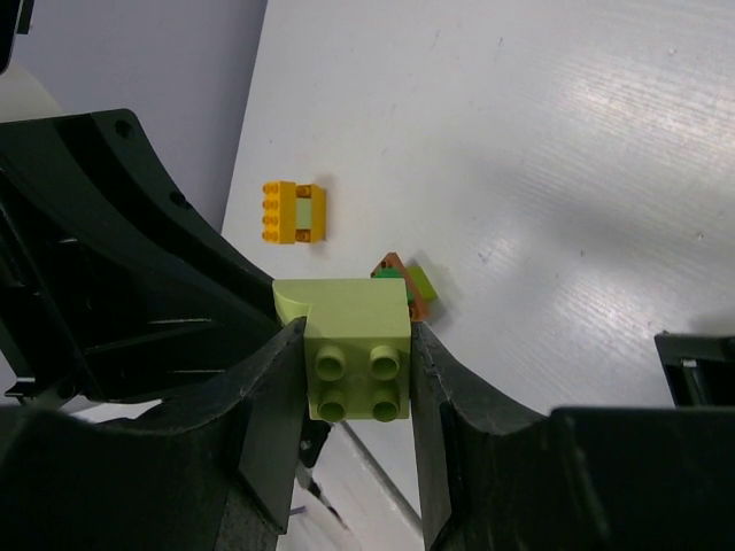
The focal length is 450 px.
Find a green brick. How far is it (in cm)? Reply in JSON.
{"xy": [358, 324], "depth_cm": 13.5}
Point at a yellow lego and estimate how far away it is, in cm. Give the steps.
Pixel: (294, 209)
Endpoints: (265, 212), (326, 213)
Span in pixels = sqrt((326 - 265)**2 + (213 - 212)**2) = 61 px
True span ~ 6.4 cm
Distance = focal length * true span / span in pixels = 450 * 6.4 / 61 = 47.2 cm
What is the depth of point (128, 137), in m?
0.17
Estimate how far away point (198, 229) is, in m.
0.17
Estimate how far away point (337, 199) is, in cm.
47.1
